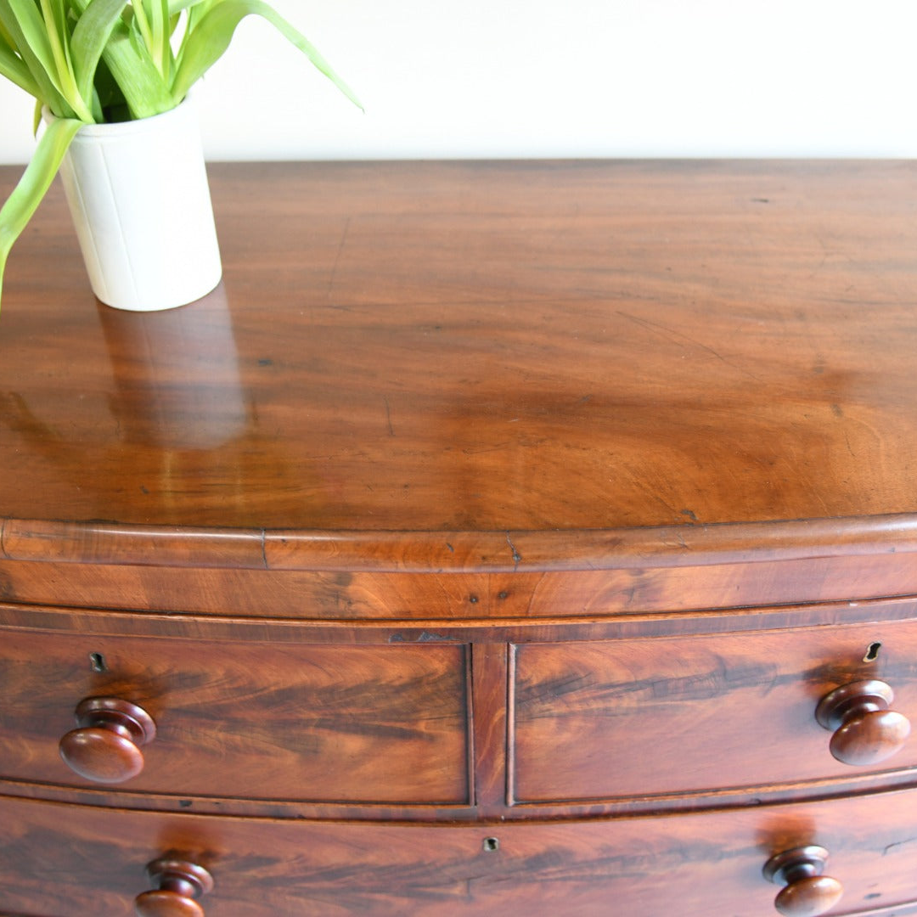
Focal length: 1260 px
dist the drawer front at (x=787, y=683) to the green plant leaf at (x=24, y=209), in m? Leave out the unit. 0.64
dist the white ceramic vase at (x=144, y=209) to the turned wood knob at (x=108, y=739), in m? Leave out the unit. 0.39
dist the spot at (x=792, y=726) to the spot at (x=758, y=224), in m? Leave out the unit. 0.45
dist the spot at (x=623, y=195) to the spot at (x=248, y=609), in m? Leave out the unit. 0.55
Report the depth value at the turned wood knob at (x=108, y=739). Report lengths in m. Leave out the unit. 0.90
Compared with the spot at (x=758, y=224), is the white ceramic vase at (x=144, y=209) closer to the camera? Yes or no? yes
